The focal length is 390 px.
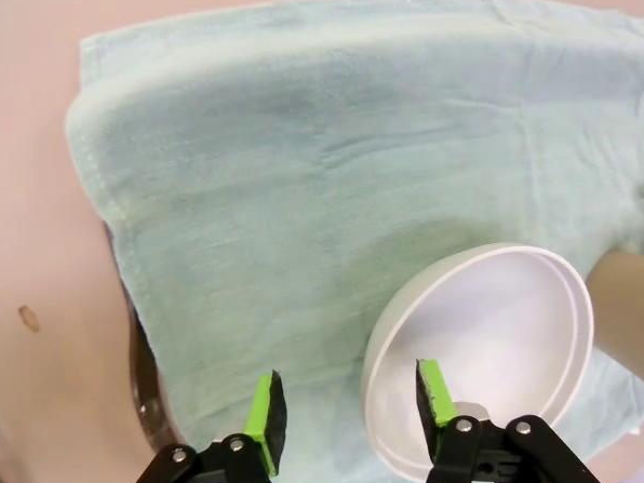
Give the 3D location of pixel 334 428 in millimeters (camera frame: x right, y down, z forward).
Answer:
(7, 99, 192)

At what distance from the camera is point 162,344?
0.156 metres

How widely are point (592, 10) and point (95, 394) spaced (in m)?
0.417

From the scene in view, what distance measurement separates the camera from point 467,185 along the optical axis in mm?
194

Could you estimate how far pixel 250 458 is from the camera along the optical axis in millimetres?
90

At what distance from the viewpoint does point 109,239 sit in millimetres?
150

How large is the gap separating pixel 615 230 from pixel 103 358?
32.1 centimetres

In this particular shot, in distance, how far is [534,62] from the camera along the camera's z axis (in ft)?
0.600

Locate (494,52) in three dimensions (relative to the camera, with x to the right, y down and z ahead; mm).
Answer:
(90, -99, 175)

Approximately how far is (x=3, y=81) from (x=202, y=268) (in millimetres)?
128

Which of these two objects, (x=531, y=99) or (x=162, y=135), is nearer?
(x=162, y=135)

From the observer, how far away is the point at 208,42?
148 millimetres

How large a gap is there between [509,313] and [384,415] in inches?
2.88

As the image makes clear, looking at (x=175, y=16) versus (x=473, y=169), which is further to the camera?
(x=473, y=169)

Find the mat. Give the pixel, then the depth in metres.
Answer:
(334, 141), 0.168 metres

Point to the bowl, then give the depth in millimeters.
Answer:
(486, 346), 170 millimeters

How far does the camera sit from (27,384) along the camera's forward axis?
0.484 feet

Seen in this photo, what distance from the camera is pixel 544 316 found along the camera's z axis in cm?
16.1
